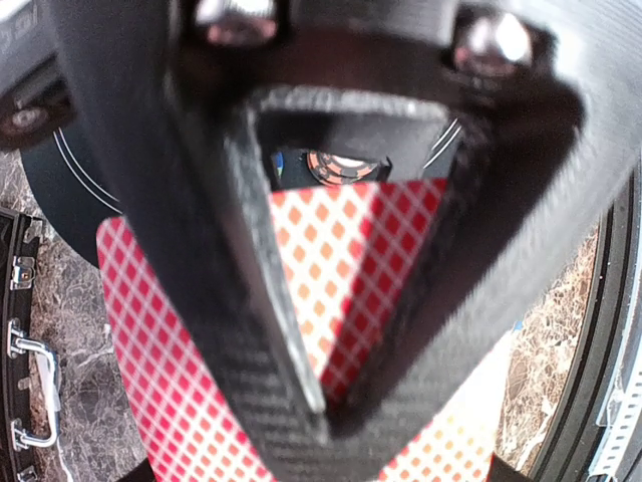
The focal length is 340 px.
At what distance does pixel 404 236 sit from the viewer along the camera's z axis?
0.04 m

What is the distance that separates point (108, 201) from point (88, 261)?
1.89 inches

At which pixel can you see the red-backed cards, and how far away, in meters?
(346, 261), 0.045 meters

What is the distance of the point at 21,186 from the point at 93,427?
0.22 m

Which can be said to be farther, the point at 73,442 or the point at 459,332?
the point at 73,442

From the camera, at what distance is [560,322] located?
0.21 m

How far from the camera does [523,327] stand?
213mm

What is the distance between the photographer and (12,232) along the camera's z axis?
0.633ft

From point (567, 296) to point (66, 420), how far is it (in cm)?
42.3

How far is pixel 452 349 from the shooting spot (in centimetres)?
3.6

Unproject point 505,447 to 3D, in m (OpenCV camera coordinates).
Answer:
(0.151, 0.160, 0.207)

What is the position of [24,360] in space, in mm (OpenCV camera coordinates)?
(-248, 102, 212)

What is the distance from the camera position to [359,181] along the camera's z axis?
0.21 metres

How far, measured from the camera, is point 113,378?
8.57 inches

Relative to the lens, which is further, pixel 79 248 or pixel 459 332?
pixel 79 248

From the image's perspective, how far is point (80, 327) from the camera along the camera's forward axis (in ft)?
0.72

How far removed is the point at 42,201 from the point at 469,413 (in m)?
0.31

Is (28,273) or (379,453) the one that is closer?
(379,453)
